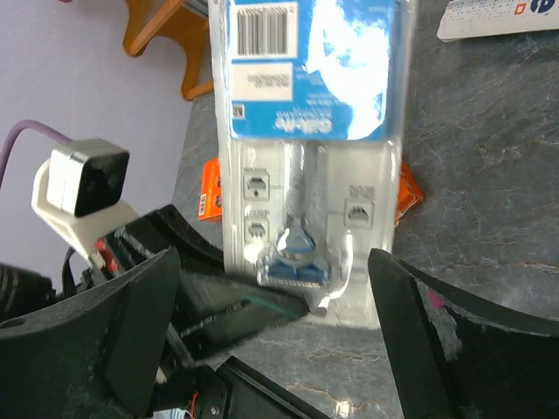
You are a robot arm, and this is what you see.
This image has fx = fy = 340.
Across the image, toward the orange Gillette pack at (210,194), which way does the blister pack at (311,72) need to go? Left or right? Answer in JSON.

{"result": "left"}

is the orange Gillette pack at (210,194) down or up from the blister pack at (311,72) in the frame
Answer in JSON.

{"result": "down"}

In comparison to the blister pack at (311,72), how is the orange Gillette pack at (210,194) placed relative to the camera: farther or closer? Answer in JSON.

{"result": "farther"}

